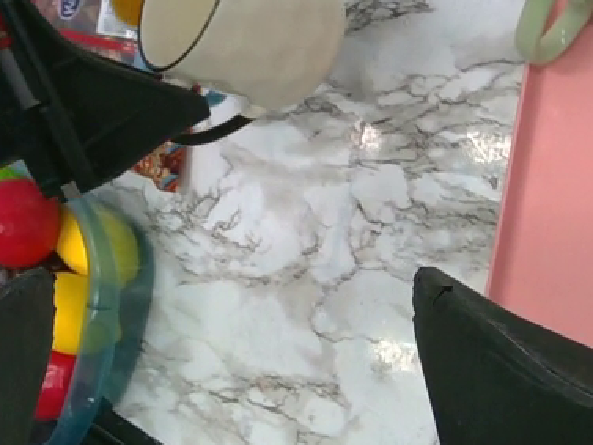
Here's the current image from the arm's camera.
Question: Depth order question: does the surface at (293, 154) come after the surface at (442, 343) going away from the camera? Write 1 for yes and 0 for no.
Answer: 1

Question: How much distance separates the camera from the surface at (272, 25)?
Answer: Close to 0.304 m.

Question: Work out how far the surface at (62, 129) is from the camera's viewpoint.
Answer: That's 0.278 m.

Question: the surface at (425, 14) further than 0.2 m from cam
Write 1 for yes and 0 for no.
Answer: 1

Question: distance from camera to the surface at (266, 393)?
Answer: 0.471 m.

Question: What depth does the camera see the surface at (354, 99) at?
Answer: Roughly 0.427 m from the viewpoint.

